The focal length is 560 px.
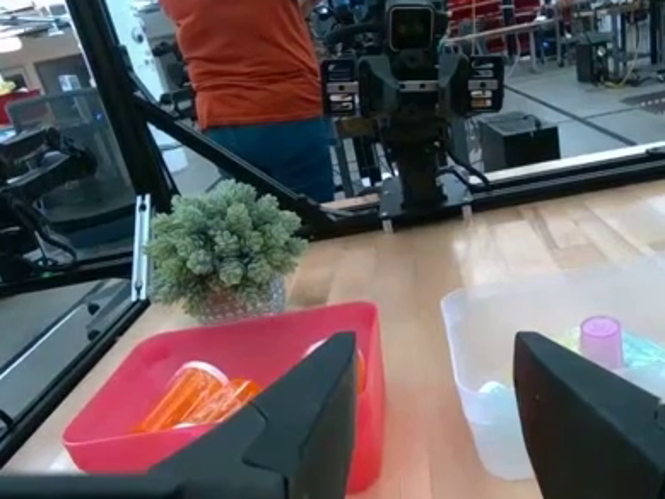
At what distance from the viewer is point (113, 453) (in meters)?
0.32

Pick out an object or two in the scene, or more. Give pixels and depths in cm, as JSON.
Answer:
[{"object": "orange shirt", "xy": [248, 43], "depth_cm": 125.9}, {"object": "orange bottles", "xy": [188, 399], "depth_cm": 37.9}, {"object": "pink vial", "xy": [600, 337], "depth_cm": 29.9}]

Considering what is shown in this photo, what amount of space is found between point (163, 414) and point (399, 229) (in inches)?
17.03

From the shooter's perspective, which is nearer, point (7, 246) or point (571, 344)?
point (571, 344)

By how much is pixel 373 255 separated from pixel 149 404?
0.33m

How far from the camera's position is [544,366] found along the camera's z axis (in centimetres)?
8.9

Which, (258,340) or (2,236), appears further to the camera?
(2,236)

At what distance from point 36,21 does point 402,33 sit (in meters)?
4.44

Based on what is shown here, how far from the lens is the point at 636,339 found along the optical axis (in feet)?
1.23

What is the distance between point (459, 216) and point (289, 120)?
27.16 inches

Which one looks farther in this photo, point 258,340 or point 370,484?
point 258,340

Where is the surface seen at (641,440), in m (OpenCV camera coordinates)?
(0.037, 0.023, 0.061)

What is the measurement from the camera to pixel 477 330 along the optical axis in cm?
39.3

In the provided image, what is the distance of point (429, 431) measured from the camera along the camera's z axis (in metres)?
0.35

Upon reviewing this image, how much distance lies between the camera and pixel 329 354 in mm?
94

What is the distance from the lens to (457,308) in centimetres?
38.5

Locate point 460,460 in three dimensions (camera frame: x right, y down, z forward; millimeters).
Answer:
(76, 125, 318)

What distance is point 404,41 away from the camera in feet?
1.84
